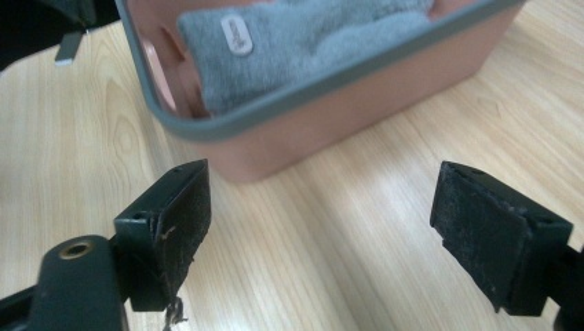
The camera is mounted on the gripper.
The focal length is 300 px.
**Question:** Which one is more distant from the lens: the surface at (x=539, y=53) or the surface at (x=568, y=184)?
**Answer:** The surface at (x=539, y=53)

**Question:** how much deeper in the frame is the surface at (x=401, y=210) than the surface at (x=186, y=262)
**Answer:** 12.8 cm

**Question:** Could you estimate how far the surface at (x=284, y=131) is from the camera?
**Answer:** 18.5 cm

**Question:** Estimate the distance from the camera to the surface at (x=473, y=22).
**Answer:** 17.6 cm

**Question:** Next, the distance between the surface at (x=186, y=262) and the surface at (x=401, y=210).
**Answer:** 16.5 cm

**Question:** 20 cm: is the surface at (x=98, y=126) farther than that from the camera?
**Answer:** Yes

